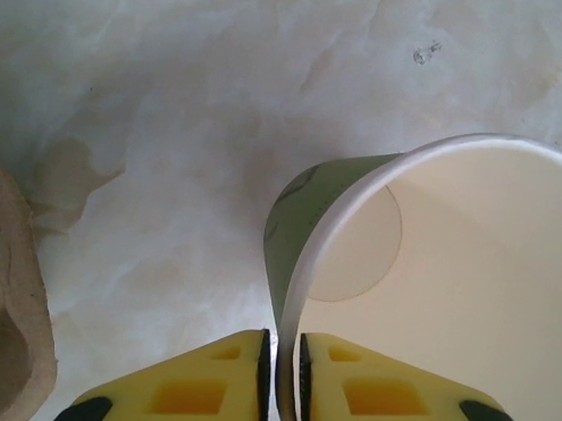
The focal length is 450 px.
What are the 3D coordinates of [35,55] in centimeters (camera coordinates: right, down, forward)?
(-9.4, -5.9, 16.7)

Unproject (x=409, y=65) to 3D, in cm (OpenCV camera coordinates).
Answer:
(5.6, -6.4, 19.3)

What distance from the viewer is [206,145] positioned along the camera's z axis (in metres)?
0.18

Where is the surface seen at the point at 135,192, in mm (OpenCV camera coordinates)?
(-59, -8, 183)

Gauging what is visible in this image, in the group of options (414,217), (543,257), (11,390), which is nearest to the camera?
(543,257)

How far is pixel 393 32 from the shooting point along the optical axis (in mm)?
189

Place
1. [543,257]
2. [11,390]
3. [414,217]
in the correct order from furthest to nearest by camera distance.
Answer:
[414,217]
[11,390]
[543,257]

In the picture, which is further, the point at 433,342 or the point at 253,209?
the point at 253,209

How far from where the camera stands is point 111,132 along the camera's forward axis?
0.581 ft

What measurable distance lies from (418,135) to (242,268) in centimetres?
9.8

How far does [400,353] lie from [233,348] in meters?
0.10

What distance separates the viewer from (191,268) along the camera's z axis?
19.2cm

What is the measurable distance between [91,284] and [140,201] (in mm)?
40

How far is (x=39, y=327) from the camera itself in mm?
140

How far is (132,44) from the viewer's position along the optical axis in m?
0.17

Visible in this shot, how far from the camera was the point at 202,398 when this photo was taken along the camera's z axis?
2.93 inches

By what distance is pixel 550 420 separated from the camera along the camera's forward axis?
4.45 inches

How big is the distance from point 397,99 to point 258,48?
65mm

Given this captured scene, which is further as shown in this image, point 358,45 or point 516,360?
point 358,45

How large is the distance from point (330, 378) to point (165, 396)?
0.088 ft

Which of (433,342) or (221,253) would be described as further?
(221,253)

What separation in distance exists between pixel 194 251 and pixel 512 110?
0.16 m

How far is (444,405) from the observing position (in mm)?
65
